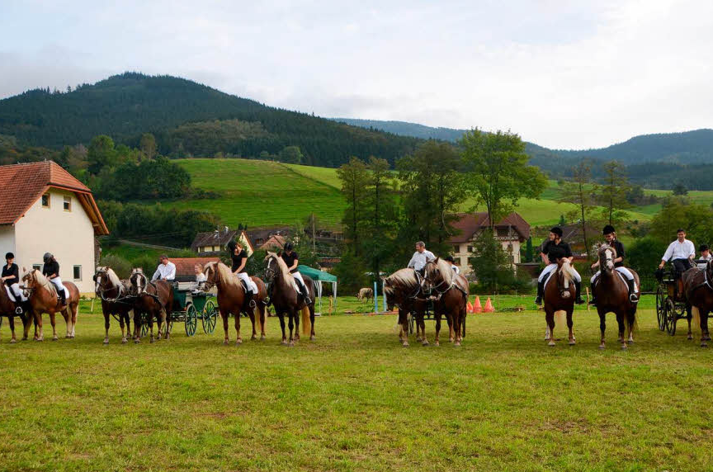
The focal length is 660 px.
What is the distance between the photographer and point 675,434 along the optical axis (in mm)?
6784

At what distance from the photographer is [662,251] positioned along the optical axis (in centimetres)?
5443

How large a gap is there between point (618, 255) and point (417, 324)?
4653 millimetres

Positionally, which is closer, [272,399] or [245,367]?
[272,399]

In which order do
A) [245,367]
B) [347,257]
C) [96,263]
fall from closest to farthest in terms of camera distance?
1. [245,367]
2. [96,263]
3. [347,257]

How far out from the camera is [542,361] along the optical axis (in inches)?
448

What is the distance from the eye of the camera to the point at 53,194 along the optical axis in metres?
38.1

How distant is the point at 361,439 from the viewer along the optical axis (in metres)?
6.81

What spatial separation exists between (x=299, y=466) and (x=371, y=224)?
54.0 m

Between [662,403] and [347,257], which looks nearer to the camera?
[662,403]

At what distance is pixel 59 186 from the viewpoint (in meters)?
37.3

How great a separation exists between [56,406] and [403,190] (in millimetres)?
51241

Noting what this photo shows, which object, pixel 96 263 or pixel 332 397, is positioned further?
pixel 96 263

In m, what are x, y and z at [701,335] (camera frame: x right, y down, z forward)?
(7.84, 2.26, 14.80)

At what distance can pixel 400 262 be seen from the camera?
185 feet

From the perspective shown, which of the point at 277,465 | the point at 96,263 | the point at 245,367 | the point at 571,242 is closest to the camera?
the point at 277,465

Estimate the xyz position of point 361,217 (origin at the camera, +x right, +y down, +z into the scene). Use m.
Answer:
(0.43, -1.70, 60.49)

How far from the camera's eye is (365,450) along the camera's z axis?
6.51 meters

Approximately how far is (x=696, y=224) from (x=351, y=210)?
121 feet

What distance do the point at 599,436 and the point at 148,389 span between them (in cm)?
596

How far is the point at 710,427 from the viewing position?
7002 mm

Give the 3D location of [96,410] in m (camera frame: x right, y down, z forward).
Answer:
(-3.12, 2.10, 7.99)

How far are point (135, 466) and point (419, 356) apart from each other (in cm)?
733
